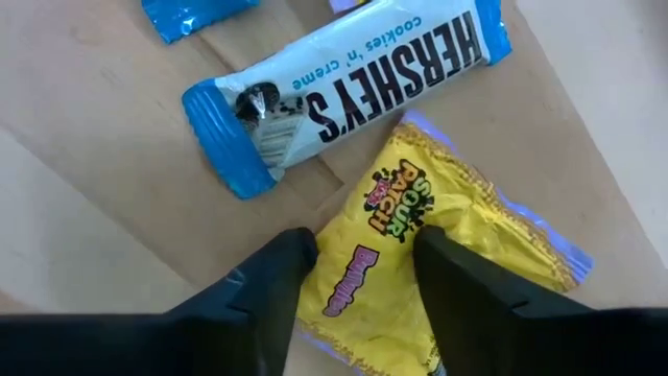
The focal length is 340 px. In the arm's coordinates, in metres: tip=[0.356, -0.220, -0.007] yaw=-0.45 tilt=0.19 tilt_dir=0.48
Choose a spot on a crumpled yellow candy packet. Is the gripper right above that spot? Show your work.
Crumpled yellow candy packet: at (391, 277)
Spot straight below the gripper: (365, 243)
Offset right in the image ~ 0.006 m
Offset up in the image ~ -0.006 m
Image right, in the arm's axes = (cos(yaw), sin(yaw)) = (cos(-0.45), sin(-0.45)) = (0.900, -0.435)
Image up, in the arm's axes = (-sin(yaw), cos(yaw)) = (0.435, 0.900)
Move = offset right * image right + offset up * image up = 0.006 * (0.900, -0.435) + (-0.006) * (0.435, 0.900) = (0.003, -0.008) m
New position = tip + move = (0.356, -0.220) + (0.003, -0.008) = (0.359, -0.228) m
Distance to move = sqrt(0.003**2 + (-0.008)**2) = 0.009 m
Lined up (within 0.02 m)? 0.009 < 0.02, so yes
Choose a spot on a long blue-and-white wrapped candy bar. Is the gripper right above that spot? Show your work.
Long blue-and-white wrapped candy bar: at (344, 84)
Spot straight below the gripper: (365, 243)
Offset right in the image ~ -0.009 m
Offset up in the image ~ 0.049 m
Image right, in the arm's axes = (cos(yaw), sin(yaw)) = (cos(-0.45), sin(-0.45)) = (0.900, -0.435)
Image up, in the arm's axes = (-sin(yaw), cos(yaw)) = (0.435, 0.900)
Move = offset right * image right + offset up * image up = -0.009 * (0.900, -0.435) + 0.049 * (0.435, 0.900) = (0.013, 0.048) m
New position = tip + move = (0.356, -0.220) + (0.013, 0.048) = (0.369, -0.172) m
Distance to move = sqrt(0.013**2 + 0.048**2) = 0.050 m
Lined up (within 0.02 m)? 0.050 >= 0.02, so no
